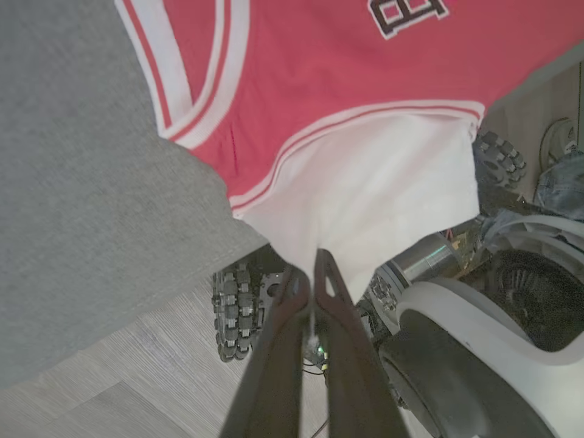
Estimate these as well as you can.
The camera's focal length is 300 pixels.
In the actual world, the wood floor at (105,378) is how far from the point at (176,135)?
Estimated: 77.6 cm.
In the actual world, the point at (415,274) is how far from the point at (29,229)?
Estimated: 44.1 cm.
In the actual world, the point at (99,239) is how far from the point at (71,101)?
Estimated: 8.1 cm.
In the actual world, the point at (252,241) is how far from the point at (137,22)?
Estimated: 15.1 cm.
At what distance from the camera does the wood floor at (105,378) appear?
Estimated at 70.4 cm.
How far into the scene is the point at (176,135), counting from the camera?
That's 17.7 cm.
